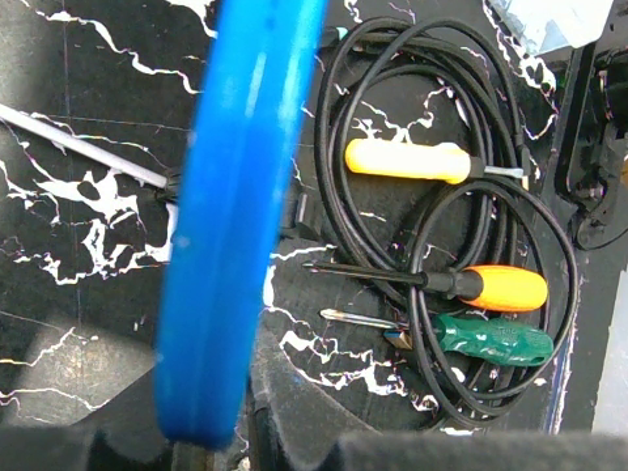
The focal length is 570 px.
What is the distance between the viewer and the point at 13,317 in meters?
0.194

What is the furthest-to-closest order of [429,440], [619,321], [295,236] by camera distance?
[619,321] > [295,236] > [429,440]

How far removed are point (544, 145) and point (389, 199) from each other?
0.547 feet

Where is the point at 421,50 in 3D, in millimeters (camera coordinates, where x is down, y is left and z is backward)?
(-103, -59, -330)

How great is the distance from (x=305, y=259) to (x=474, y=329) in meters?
0.108

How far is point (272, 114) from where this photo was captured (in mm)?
51

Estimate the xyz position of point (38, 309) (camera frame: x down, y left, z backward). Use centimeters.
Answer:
(2.8, 10.3, -19.9)

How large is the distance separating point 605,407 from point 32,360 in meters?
0.429

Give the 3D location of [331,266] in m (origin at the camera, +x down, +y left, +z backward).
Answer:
(0.016, -0.008, -0.286)

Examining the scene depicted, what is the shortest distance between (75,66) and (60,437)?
214mm

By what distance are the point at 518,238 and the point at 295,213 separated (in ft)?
0.607

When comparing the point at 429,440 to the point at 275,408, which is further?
the point at 275,408

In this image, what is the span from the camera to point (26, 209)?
19.9 cm

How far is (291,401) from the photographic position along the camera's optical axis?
0.088 m

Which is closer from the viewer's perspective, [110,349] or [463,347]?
[110,349]

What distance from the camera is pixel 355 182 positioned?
1.006 ft

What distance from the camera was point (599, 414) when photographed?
45.6 cm

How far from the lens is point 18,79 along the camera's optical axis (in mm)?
200

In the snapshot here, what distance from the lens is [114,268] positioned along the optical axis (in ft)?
0.721

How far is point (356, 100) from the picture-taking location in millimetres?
290

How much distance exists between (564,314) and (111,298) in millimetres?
314

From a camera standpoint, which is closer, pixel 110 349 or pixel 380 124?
pixel 110 349

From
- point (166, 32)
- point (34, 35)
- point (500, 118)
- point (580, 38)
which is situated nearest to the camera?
point (34, 35)
